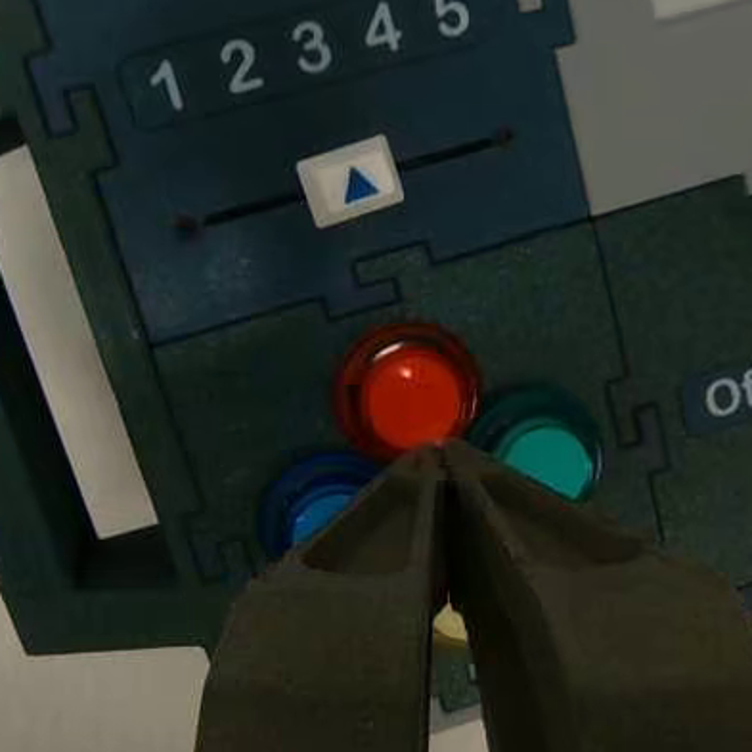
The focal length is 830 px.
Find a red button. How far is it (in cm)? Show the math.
Location: (410, 391)
Edges: (333, 410), (475, 364)
Size in pixels = √((475 − 333)² + (410 − 364)²) = 149 px
Actual size ≈ 3.2 cm
Depth = focal length × actual size ÷ size in pixels = 830 × 3.2 ÷ 149 = 17.8 cm
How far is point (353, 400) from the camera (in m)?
0.177
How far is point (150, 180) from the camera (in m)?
0.167
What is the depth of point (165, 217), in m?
0.168
